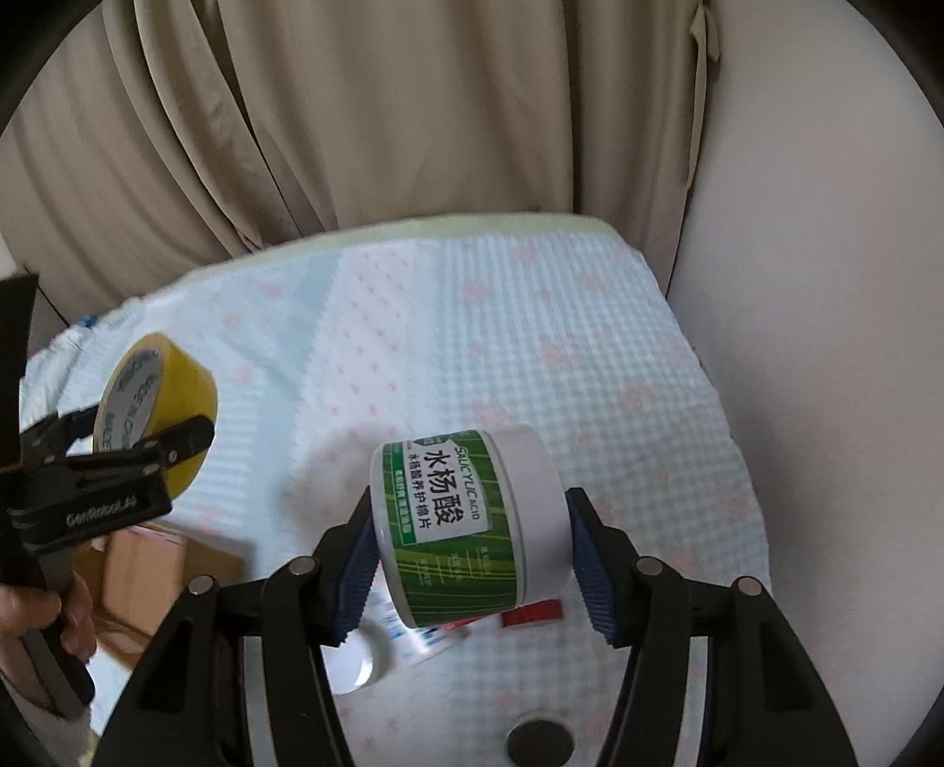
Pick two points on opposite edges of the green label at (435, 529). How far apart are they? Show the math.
Physical size: about 3.2 cm
Edge pixels: (392, 537), (506, 518)
Size in pixels = sqrt((506 - 392)^2 + (537 - 518)^2) = 116 px
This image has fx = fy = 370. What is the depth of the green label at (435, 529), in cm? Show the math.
Depth = focal length * physical size / size in pixels = 370 * 3.2 / 116 = 10.2 cm
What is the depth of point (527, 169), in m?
0.58
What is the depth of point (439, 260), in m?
0.53
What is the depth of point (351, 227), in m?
0.66
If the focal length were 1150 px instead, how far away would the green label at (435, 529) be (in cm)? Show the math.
Depth = focal length * physical size / size in pixels = 1150 * 3.2 / 116 = 31.7 cm
